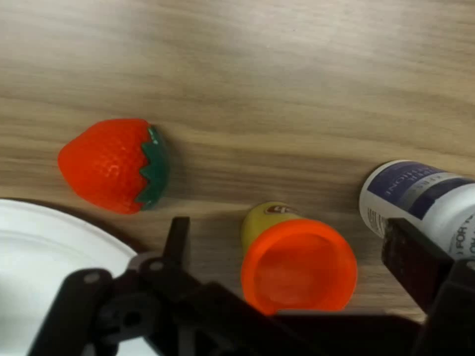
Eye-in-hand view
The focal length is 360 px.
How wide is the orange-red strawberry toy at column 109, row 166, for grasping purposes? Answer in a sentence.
The orange-red strawberry toy at column 109, row 166 is approximately 4.7cm in width.
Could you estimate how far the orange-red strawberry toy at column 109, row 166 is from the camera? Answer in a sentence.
Measured from the camera, the orange-red strawberry toy at column 109, row 166 is 15.3cm away.
